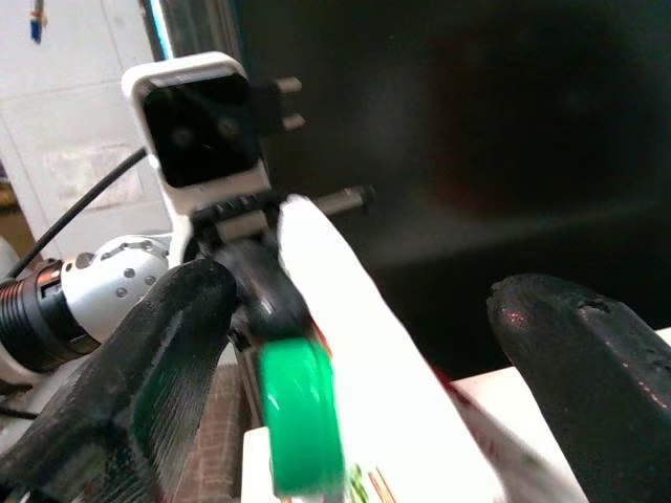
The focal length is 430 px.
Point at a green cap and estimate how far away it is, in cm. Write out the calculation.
Pixel: (297, 372)
Opposite edges: (266, 421), (335, 412)
Size in pixels = sqrt((335 - 266)^2 + (421 - 412)^2) = 70 px
Physical size ≈ 1.5 cm
Distance from the camera = focal length * physical size / size in pixels = 430 * 1.5 / 70 = 9.2 cm
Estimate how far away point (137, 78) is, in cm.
16.1
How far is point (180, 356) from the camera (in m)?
0.07
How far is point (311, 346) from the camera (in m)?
0.10
